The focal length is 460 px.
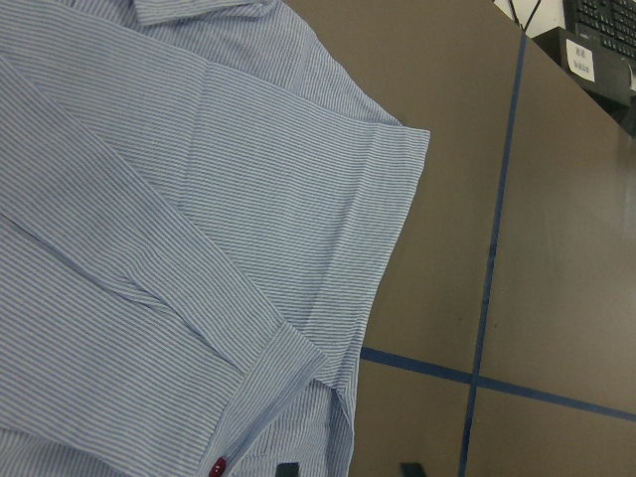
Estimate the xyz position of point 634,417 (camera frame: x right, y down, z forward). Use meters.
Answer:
(0.438, 0.245, 0.636)

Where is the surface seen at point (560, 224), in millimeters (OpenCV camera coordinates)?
(293, -21, 558)

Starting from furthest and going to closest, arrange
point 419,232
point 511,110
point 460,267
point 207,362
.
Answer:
1. point 511,110
2. point 460,267
3. point 419,232
4. point 207,362

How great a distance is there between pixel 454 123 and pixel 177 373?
1.128 feet

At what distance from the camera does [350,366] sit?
1.118ft

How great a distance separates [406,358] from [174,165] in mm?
245

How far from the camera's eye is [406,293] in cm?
40.0

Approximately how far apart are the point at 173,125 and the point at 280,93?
8.5 cm

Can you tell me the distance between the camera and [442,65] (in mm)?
450

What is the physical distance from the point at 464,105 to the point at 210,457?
1.280 feet

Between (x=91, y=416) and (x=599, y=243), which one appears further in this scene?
(x=599, y=243)

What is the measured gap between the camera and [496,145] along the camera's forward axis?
19.38 inches

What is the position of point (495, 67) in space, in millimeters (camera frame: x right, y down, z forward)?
(192, -190, 503)

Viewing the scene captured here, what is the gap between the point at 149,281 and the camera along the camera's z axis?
270 mm

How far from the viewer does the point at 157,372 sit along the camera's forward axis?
264mm

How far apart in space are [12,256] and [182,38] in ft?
0.550

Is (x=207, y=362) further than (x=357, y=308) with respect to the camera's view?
No

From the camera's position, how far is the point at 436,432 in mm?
408

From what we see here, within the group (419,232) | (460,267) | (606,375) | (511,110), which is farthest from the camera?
(606,375)

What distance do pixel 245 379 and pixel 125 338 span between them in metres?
0.080

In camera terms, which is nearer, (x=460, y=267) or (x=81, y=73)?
(x=81, y=73)

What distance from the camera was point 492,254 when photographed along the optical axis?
474mm

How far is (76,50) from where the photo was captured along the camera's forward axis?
0.846 feet
